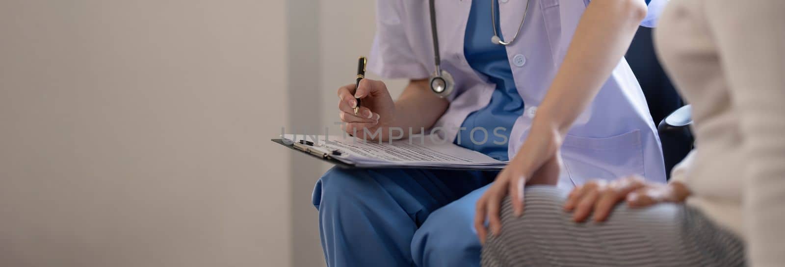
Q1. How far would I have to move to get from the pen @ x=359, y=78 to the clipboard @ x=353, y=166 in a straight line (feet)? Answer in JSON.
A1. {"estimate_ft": 1.0}

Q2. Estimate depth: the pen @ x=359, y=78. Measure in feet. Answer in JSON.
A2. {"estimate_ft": 4.3}

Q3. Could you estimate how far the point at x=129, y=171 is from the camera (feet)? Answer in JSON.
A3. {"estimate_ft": 6.1}

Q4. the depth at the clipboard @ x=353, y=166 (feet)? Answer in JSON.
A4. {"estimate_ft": 3.4}

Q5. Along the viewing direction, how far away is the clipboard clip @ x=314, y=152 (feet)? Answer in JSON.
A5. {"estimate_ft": 3.7}

